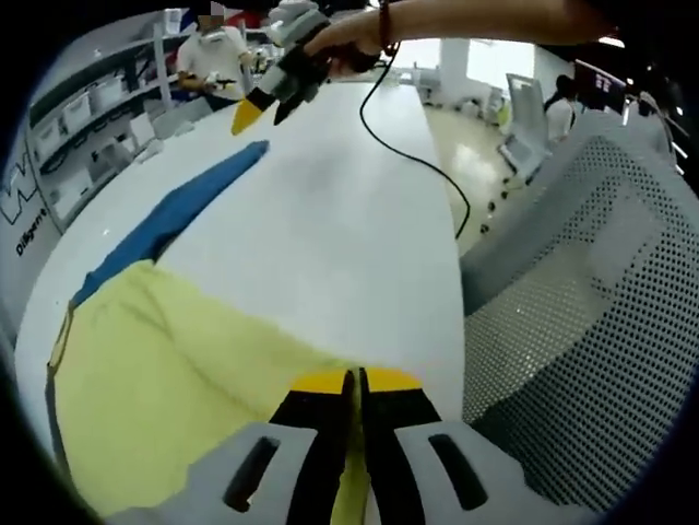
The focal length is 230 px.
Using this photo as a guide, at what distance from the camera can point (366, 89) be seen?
0.978m

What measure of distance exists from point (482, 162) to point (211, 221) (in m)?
2.784

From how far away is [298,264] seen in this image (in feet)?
0.584

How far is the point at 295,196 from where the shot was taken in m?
0.245

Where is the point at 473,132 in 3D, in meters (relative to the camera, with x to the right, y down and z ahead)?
(1.945, -2.106, 3.009)

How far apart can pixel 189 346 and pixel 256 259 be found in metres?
0.090

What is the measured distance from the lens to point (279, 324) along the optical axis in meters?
0.143

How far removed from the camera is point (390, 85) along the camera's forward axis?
113.9cm

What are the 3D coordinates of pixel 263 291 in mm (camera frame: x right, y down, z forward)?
(-67, 22, 161)

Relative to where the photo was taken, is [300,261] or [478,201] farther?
[478,201]

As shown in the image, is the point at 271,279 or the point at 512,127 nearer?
the point at 271,279

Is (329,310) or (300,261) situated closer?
(329,310)

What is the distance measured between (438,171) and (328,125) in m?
0.298

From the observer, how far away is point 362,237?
0.196m

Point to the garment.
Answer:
(163, 373)

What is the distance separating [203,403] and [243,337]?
54 mm

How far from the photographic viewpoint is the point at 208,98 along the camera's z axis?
981 mm

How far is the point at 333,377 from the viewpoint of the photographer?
0.321ft
